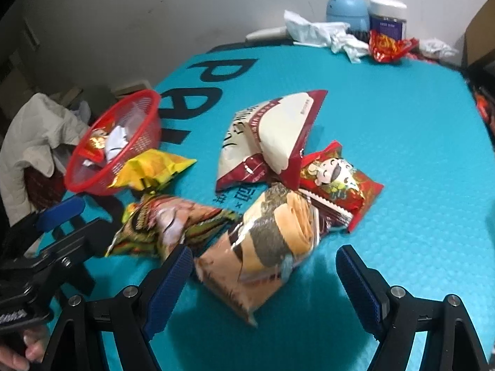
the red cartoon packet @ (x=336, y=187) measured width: 4cm
